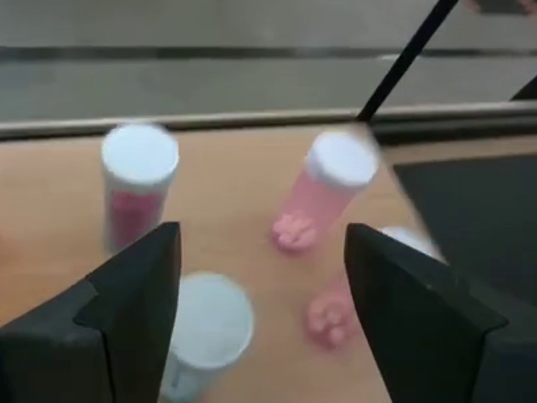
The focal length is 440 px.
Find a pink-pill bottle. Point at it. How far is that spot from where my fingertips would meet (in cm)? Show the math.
Where the fingertips would meet: pixel (265, 241), depth ≈ 11.0 cm
Pink-pill bottle: pixel (343, 160), depth ≈ 16.6 cm
Forward = object depth - fingertip depth = 16.6 - 11.0 = 5.6 cm
Right of the fingertips ≈ 3.5 cm
Down from the fingertips ≈ -2.1 cm
Total distance = √(forward² + right² + down²) = √(5.6² + 3.5² + (-2.1)²) = 6.9 cm
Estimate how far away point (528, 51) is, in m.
2.245
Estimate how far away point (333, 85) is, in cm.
173.6
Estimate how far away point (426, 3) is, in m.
2.331
